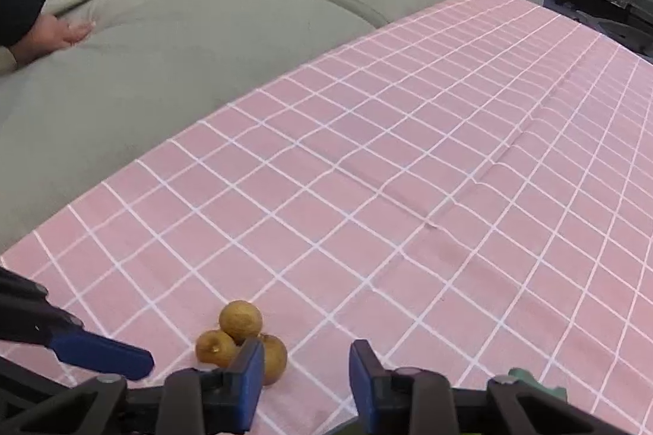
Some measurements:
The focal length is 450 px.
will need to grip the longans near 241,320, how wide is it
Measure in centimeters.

2.6 centimeters

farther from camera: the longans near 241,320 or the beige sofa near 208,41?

the beige sofa

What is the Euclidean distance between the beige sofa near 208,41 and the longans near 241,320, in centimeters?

42.8 centimeters

